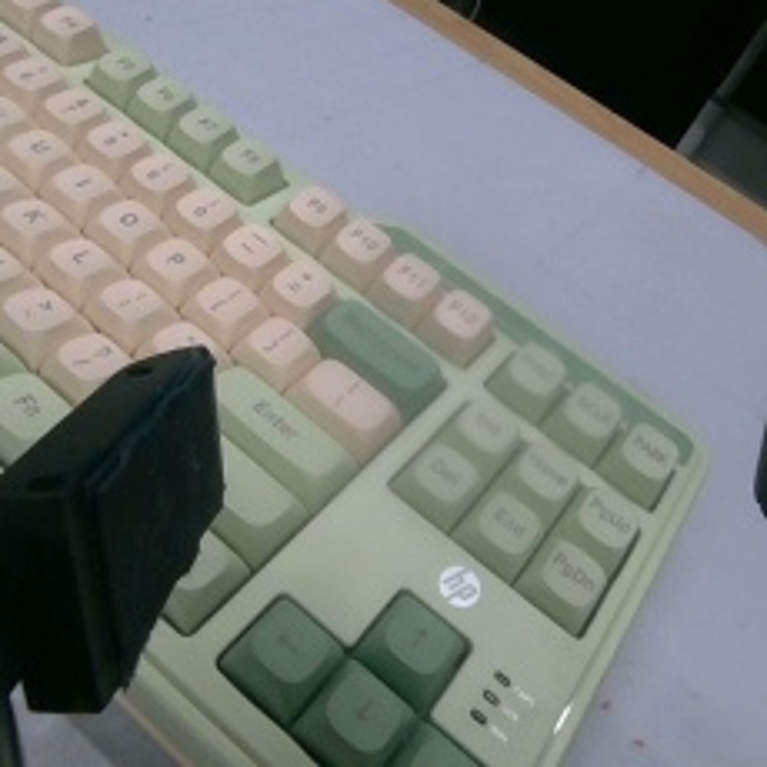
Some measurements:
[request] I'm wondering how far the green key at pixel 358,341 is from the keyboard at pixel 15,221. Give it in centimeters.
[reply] 9.4 cm.
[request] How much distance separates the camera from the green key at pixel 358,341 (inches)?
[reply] 7.7 in.
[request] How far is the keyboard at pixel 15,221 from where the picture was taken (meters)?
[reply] 0.187 m.
